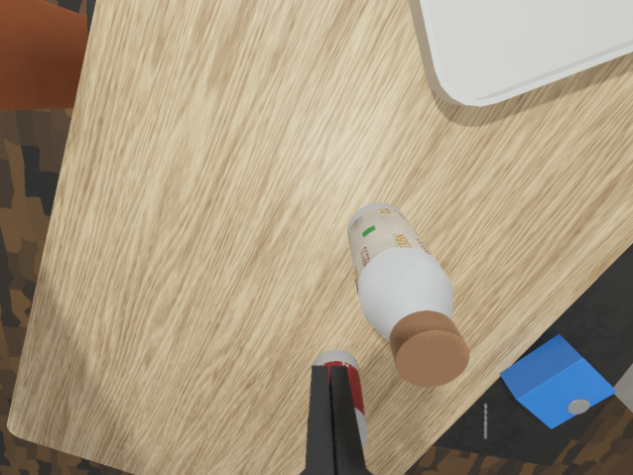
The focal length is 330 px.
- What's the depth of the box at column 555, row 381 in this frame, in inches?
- Approximately 11.1 inches.
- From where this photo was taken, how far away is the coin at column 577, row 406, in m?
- Approximately 0.290 meters.
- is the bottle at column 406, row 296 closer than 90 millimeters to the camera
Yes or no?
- No.
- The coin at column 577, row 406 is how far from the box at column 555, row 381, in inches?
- Approximately 1.5 inches.
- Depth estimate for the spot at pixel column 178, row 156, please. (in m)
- Approximately 0.244 meters.
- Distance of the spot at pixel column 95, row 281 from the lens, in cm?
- Approximately 28.7 centimeters.
